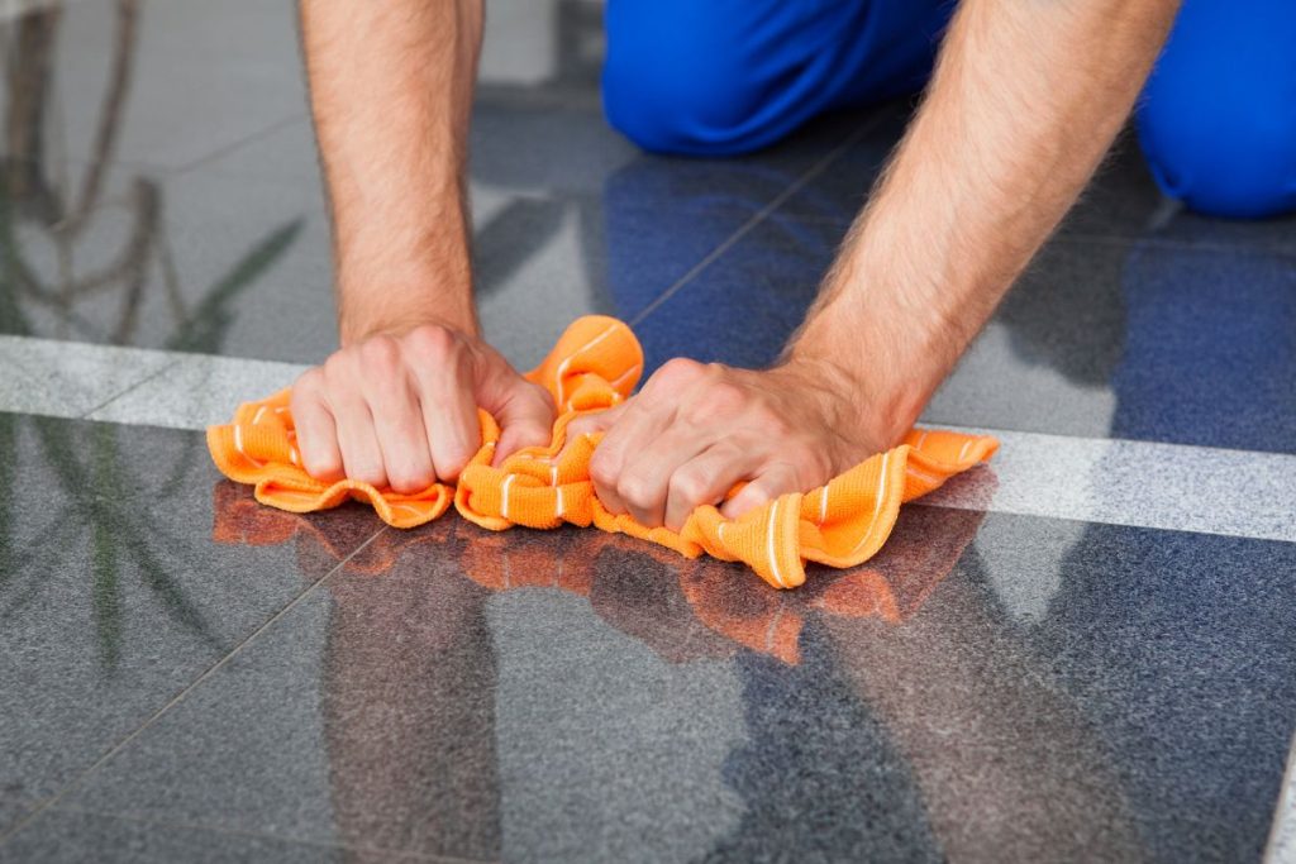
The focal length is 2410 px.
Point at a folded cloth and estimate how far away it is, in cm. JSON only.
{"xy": [571, 490], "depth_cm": 123.1}
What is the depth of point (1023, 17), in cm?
126.7
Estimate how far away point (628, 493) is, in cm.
121.3
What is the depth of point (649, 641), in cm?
114.7
